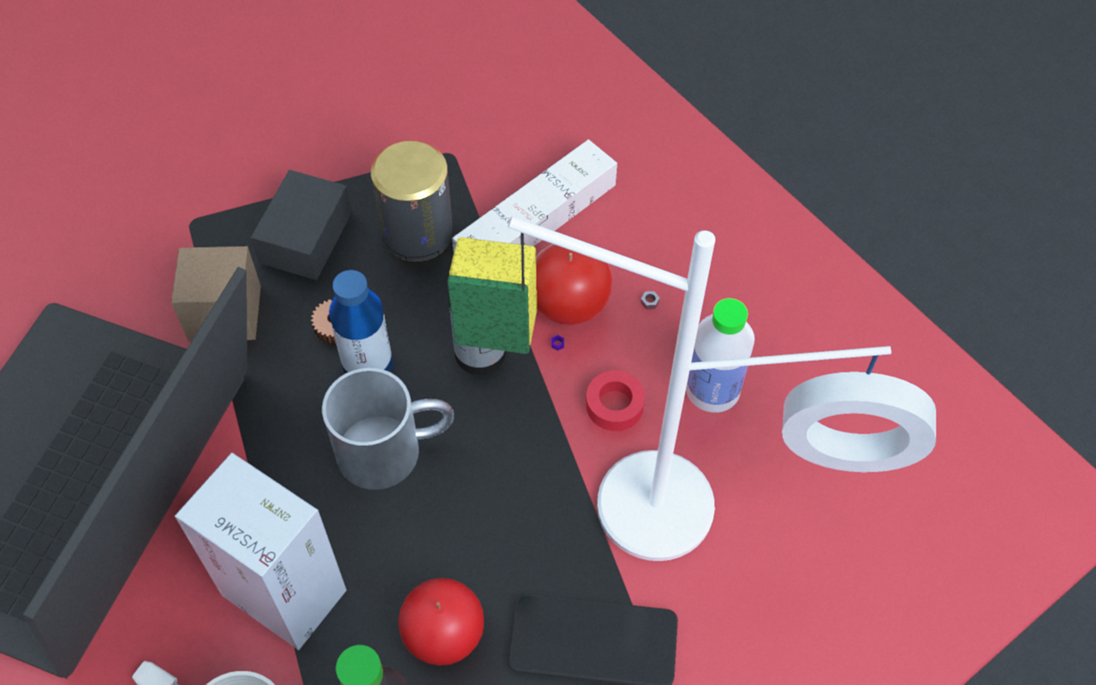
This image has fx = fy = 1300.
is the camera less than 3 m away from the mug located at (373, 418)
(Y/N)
Y
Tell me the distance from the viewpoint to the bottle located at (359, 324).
1.18 m
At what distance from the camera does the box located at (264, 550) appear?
0.99 m
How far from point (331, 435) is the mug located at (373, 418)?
0.10 m
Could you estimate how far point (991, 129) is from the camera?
2.61 m
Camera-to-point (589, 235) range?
1.36 m
